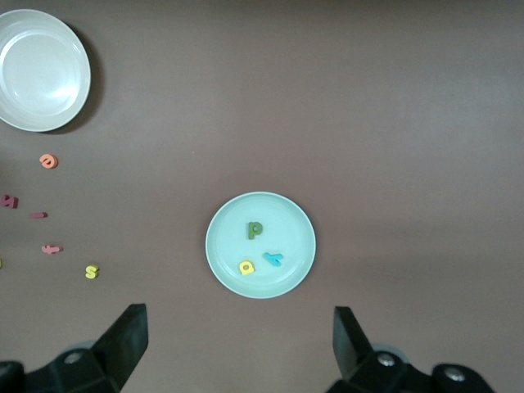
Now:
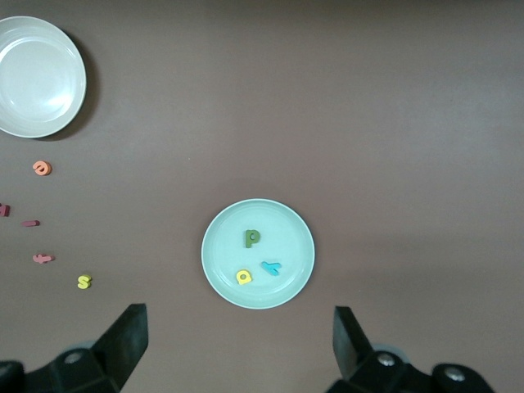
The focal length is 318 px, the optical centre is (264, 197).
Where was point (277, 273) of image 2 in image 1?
[279, 264]
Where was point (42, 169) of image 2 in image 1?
[48, 162]
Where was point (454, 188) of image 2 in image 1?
[454, 182]
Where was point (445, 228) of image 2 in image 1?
[444, 221]
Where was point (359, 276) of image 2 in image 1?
[358, 267]
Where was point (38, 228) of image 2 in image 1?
[46, 219]
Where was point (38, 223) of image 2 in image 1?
[45, 215]
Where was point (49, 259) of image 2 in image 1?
[57, 249]
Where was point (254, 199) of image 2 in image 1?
[257, 192]
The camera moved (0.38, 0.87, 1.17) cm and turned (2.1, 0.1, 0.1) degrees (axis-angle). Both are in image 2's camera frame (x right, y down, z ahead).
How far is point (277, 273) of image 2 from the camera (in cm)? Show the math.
In image 1: (279, 264)
Lens distortion: small
Without the rotation = (279, 264) rotated by (-2.1, -0.1, -0.1) degrees = (279, 276)
Parallax in y = 276 − 273 = 3 px, too small to triangulate
Depth ≈ 57.3 cm
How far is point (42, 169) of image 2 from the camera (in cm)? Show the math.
In image 1: (48, 162)
Lens distortion: small
Without the rotation = (48, 162) rotated by (-2.1, -0.1, -0.1) degrees = (48, 174)
Parallax in x = 48 − 42 = 6 px, too small to triangulate
Depth ≈ 57.1 cm
